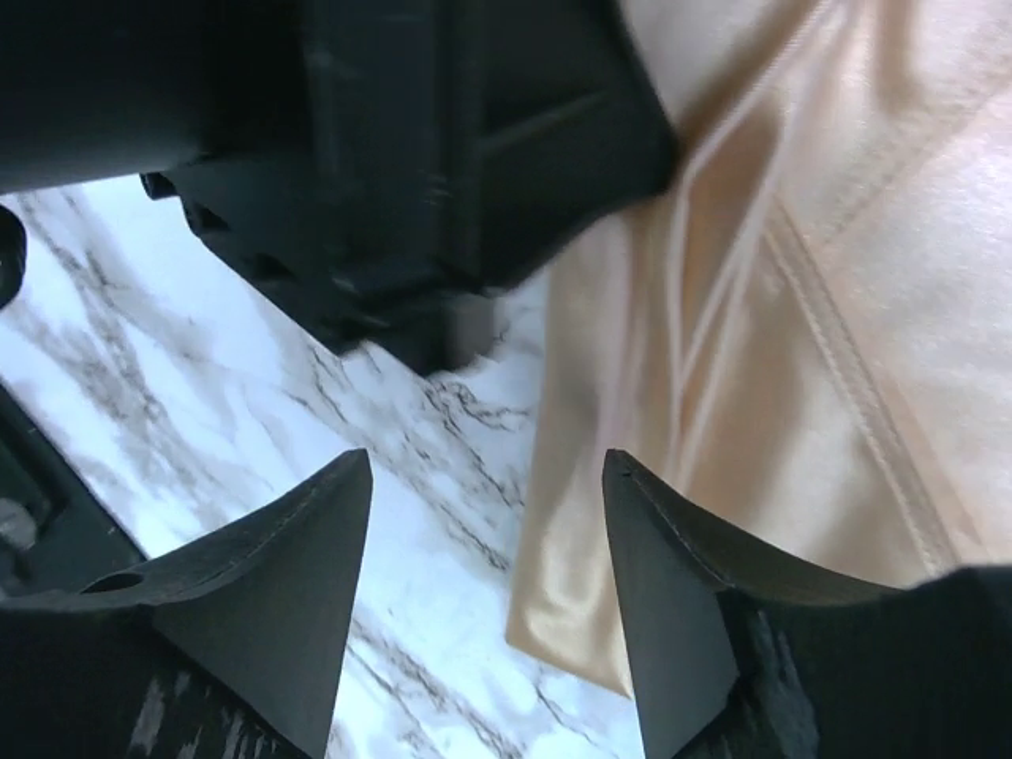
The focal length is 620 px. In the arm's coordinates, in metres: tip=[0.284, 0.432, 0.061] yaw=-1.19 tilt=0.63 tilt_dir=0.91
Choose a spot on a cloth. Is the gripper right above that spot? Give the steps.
Cloth: pixel (785, 331)
Spot straight below the gripper: (540, 401)
Gap right in the image ≈ 0.065 m
Gap up in the image ≈ 0.029 m
Image right, in the arm's axes = (cos(yaw), sin(yaw)) = (cos(-1.19), sin(-1.19)) = (0.372, -0.928)
Image up, in the arm's axes = (-sin(yaw), cos(yaw)) = (0.928, 0.372)
Move = gap right × image right + gap up × image up = 0.065 × (0.372, -0.928) + 0.029 × (0.928, 0.372) = (0.051, -0.050) m
New position = tip + move = (0.284, 0.432) + (0.051, -0.050) = (0.335, 0.382) m
Length of the move = √(0.051² + (-0.050)²) = 0.071 m
Lined up (within 0.02 m)? 0.071 ≥ 0.02, so no
